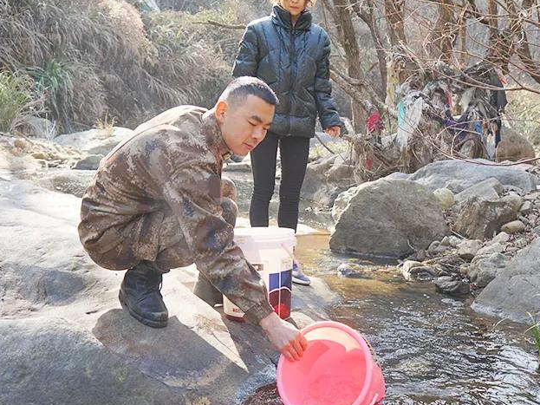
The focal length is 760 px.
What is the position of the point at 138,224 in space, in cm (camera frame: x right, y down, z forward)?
(-50, 8, 287)

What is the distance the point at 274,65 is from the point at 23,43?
975 centimetres

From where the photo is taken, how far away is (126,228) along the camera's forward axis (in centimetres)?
288

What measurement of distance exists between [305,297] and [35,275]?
5.12 ft

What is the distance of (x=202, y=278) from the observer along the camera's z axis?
344cm

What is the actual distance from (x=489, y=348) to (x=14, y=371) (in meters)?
2.22

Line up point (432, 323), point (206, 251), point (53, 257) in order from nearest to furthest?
1. point (206, 251)
2. point (53, 257)
3. point (432, 323)

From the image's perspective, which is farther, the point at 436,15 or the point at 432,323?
the point at 436,15

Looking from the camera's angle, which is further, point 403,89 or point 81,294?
point 403,89

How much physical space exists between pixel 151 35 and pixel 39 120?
18.9 feet

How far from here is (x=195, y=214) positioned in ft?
8.67

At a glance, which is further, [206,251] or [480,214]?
[480,214]

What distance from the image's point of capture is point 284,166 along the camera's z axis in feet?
14.4

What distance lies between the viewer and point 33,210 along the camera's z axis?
4487 millimetres

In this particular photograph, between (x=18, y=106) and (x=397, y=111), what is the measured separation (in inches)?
219

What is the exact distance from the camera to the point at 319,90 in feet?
14.5

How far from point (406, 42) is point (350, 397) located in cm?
469

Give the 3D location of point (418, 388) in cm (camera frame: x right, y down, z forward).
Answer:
(60, 75, 309)

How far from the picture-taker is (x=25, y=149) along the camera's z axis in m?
9.67

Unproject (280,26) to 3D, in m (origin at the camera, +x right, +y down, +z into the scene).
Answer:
(0.06, -1.02, 4.34)

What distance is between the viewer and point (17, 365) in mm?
2565

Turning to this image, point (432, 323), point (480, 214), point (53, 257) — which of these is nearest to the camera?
point (53, 257)

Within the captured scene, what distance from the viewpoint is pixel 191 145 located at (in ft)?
8.87
